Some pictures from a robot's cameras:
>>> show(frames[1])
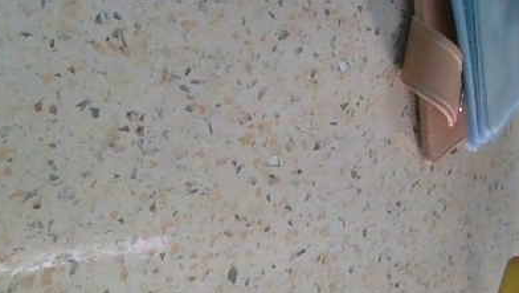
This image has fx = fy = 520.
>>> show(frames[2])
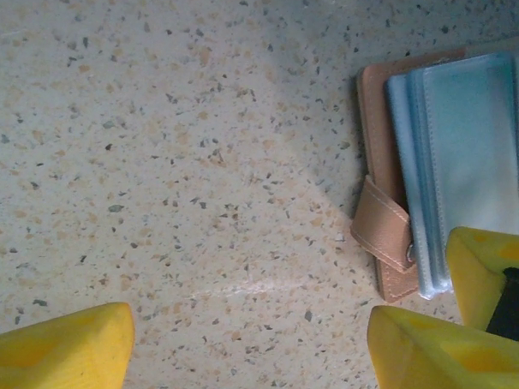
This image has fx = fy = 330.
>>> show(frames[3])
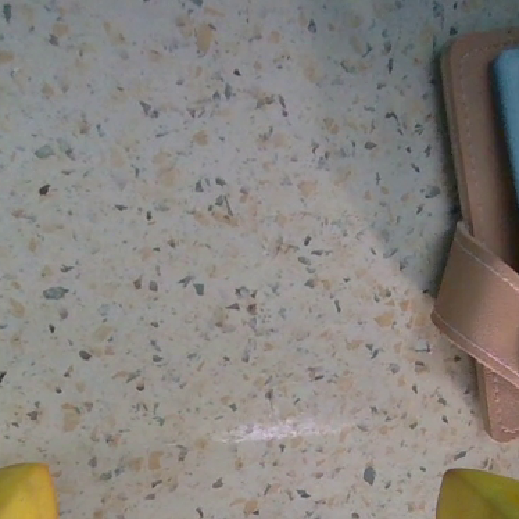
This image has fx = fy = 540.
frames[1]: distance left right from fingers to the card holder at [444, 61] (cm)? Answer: right 7.3
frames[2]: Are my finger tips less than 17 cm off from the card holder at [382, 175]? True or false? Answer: True
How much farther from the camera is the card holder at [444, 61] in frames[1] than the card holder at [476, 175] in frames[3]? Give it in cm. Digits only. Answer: 5.8
